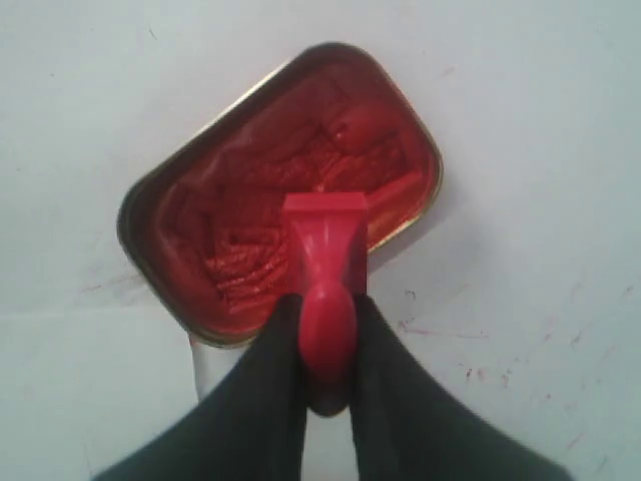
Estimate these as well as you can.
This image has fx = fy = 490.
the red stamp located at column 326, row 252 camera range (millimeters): 105
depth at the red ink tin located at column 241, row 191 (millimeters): 215
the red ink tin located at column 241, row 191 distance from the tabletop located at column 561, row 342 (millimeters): 158
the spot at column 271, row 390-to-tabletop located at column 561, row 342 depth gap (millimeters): 141
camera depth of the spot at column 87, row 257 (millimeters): 229
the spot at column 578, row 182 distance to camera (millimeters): 217
